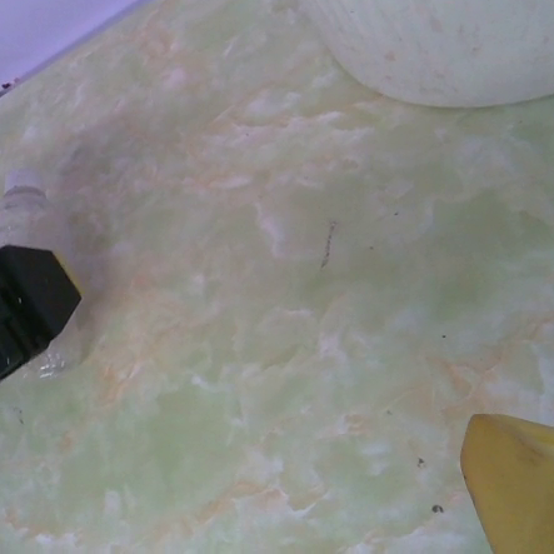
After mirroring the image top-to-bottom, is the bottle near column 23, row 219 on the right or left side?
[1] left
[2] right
[1]

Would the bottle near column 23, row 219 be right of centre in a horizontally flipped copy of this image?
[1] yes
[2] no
[1]

